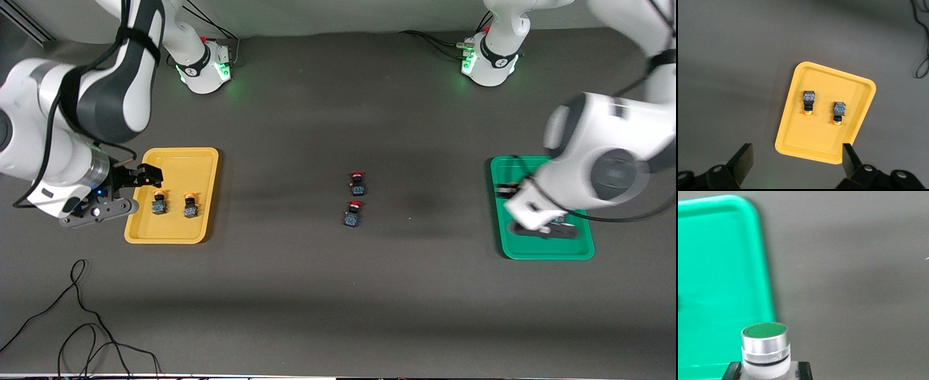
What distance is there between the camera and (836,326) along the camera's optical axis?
1.467 feet

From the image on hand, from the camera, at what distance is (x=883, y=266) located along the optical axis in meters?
0.406

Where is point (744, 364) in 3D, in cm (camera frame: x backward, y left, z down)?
(-13.5, 3.4, 4.5)

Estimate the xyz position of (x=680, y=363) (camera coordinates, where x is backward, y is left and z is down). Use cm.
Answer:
(-47.0, 25.3, 16.1)

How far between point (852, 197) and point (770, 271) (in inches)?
6.65

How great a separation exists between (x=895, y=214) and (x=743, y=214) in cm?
22.7

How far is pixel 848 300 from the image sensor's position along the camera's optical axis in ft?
1.404

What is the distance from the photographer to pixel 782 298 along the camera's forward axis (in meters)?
0.422

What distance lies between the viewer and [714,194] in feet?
1.166

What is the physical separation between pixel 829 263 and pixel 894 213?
0.121m

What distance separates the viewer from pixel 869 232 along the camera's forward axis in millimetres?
385

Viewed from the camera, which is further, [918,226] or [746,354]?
[918,226]

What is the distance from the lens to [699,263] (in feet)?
1.285

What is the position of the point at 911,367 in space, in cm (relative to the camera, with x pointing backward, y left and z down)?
(-48.8, -21.4, 16.3)

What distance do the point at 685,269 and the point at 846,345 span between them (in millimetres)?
320

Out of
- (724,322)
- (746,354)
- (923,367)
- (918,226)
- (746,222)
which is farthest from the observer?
(923,367)

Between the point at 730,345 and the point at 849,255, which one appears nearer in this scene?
the point at 849,255

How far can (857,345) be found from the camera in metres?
0.464

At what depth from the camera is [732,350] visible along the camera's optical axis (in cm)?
46.0

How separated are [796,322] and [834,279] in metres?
0.105

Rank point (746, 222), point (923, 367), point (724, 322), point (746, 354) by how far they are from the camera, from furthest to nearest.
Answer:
point (923, 367) > point (724, 322) > point (746, 222) > point (746, 354)

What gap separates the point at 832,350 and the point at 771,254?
0.219m

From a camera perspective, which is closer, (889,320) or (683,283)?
(683,283)
